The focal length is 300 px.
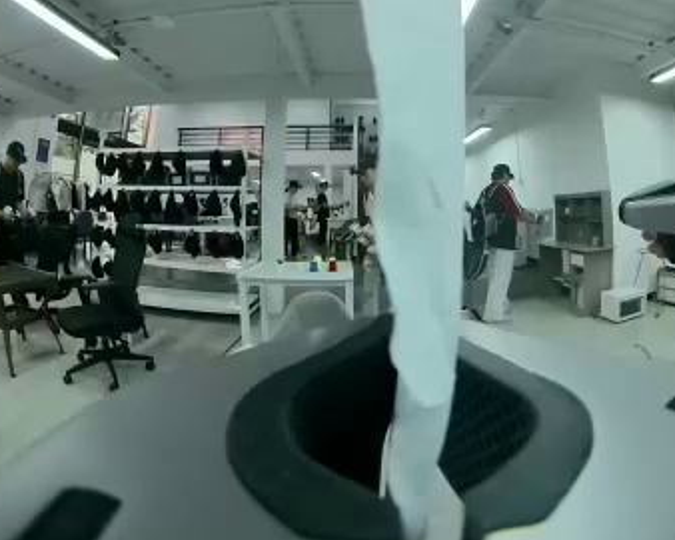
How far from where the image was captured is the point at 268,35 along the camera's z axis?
2.28 metres

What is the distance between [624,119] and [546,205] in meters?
1.52

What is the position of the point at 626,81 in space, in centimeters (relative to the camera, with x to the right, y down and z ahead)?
(334.2, -194.1, 205.1)

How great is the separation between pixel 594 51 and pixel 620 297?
2.63 m

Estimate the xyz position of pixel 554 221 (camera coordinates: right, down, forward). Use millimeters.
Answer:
(2757, -475, 3278)

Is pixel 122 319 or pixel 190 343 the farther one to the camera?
pixel 190 343

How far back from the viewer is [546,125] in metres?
3.12

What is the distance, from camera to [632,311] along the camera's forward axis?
2.24 meters

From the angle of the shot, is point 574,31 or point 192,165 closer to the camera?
point 574,31

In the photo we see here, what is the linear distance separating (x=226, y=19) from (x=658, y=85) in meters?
5.06

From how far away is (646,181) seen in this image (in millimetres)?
2251

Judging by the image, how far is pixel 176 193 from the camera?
3.04 m

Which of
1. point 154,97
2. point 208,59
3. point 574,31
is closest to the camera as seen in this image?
point 574,31

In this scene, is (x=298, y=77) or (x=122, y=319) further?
(x=298, y=77)

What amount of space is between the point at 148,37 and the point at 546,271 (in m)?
5.29

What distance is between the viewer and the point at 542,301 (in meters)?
3.22

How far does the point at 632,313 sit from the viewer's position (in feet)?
7.35

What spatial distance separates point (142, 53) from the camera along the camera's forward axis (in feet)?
8.22

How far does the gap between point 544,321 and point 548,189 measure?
183.3 centimetres

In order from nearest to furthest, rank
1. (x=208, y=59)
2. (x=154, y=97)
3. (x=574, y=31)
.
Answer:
(x=574, y=31) → (x=208, y=59) → (x=154, y=97)

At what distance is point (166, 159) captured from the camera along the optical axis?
2.97 m

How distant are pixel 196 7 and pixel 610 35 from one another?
154.35 inches

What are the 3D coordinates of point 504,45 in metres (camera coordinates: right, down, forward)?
(1.465, -1.923, 1.901)
